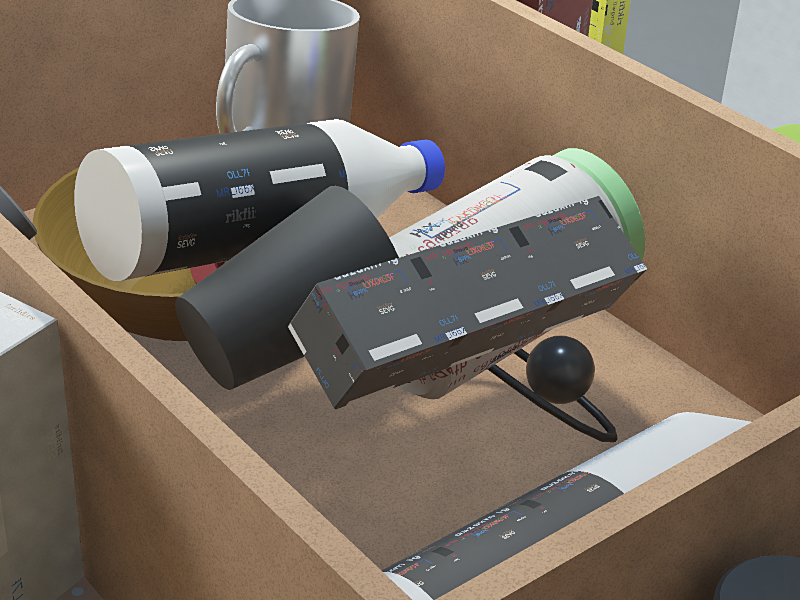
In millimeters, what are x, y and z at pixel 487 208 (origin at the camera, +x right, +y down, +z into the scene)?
(47, -49, 802)

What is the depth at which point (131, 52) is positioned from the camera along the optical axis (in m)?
1.037

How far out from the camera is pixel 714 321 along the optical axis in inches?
35.38

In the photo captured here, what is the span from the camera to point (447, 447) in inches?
33.61

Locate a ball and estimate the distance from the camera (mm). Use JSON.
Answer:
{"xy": [560, 369], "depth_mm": 851}

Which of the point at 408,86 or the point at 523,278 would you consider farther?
the point at 408,86

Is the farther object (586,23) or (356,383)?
(586,23)

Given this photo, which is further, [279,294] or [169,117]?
[169,117]

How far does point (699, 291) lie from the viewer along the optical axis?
900mm

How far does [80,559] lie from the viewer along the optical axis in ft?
2.469

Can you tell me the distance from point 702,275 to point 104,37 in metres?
0.432

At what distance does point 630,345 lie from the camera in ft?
3.096

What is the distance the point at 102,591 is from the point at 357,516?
0.140 meters

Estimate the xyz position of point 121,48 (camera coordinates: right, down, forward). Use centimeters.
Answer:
(-19.1, -17.3, 103.0)

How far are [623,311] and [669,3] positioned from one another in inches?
105.33

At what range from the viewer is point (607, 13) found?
47.99 inches

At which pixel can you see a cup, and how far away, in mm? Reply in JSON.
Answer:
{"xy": [276, 285], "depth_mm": 721}

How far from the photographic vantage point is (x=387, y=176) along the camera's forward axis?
2.717 ft

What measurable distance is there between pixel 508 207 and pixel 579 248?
6.8cm
